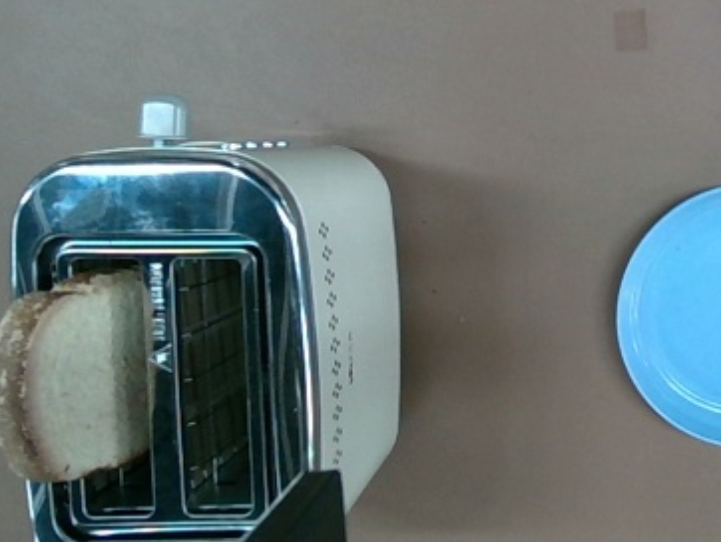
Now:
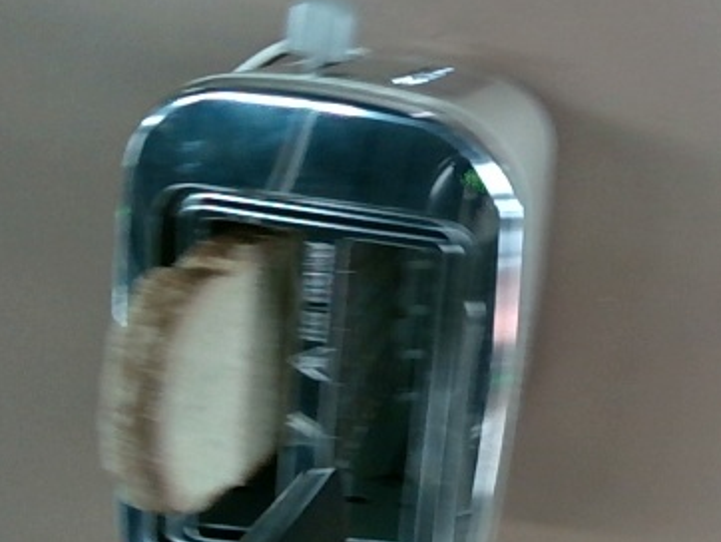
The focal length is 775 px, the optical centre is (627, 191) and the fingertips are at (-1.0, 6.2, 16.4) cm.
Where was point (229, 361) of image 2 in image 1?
[94, 362]
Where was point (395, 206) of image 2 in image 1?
[205, 228]
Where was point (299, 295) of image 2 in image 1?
[149, 307]
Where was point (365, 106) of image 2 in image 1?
[175, 159]
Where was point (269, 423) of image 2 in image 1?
[140, 418]
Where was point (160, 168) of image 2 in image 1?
[34, 226]
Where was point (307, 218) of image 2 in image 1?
[146, 248]
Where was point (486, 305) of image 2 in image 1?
[282, 295]
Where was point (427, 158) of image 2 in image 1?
[223, 190]
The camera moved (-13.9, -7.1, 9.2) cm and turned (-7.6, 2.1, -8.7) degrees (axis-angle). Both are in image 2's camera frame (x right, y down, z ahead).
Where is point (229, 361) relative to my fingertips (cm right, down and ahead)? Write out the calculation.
In image 1: (94, 362)
Lens distortion: small
With the camera's turn undone = (94, 362) rotated by (7.6, -2.1, 8.7) degrees = (46, 175)
Disparity in y = 175 − 361 = -186 px
Pixels from centre = 175 − 191 = -16 px
Depth = (focal length × move down − pixels from centre × move ahead) ÷ disparity = (775 × (-7.1) − (-16) × 9.2) ÷ (-186) = (-5502.5 − (-147.2)) ÷ (-186) = -5355.3 ÷ (-186) = 28.8 cm
Right of the camera ≈ -15.0 cm
Down from the camera ≈ 6.4 cm
From the fingertips = (right, down, depth) − fingertips = (-15.0, 6.4, 28.8) − (-1.0, 6.2, 16.4) = (-14.0, 0.2, 12.4) cm
Is that point where the fingertips would close? no
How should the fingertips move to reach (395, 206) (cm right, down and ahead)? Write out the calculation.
In image 1: (205, 228)
Lens distortion: small
With the camera's turn undone = (205, 228) rotated by (7.6, -2.1, 8.7) degrees = (171, 57)
Disparity in x = 171 − 395 = -224 px
Pixels from centre = 171 − 627 = -456 px
Depth = (focal length × move right − pixels from centre × move ahead) ÷ disparity = (775 × (-13.9) − (-456) × 9.2) ÷ (-224) = (-10772.5 − (-4195.2)) ÷ (-224) = -6577.3 ÷ (-224) = 29.4 cm
Right of the camera = (x − centre x) × depth ÷ focal length = (395 − 627) × 29.4 ÷ 775 = -8.8 cm
Down from the camera = (y − centre y) × depth ÷ focal length = (206 − 191) × 29.4 ÷ 775 = 0.6 cm
From the fingertips = (right, down, depth) − fingertips = (-8.8, 0.6, 29.4) − (-1.0, 6.2, 16.4) = (-7.8, -5.6, 13.0) cm
Is that point where the fingertips would close? no
